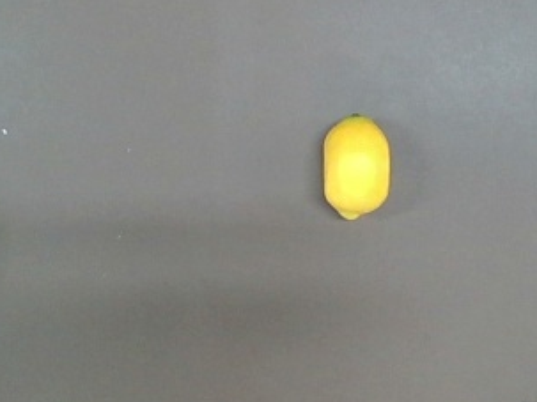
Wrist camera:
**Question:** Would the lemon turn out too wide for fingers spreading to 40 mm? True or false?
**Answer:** True.

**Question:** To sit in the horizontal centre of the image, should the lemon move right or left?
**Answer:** left

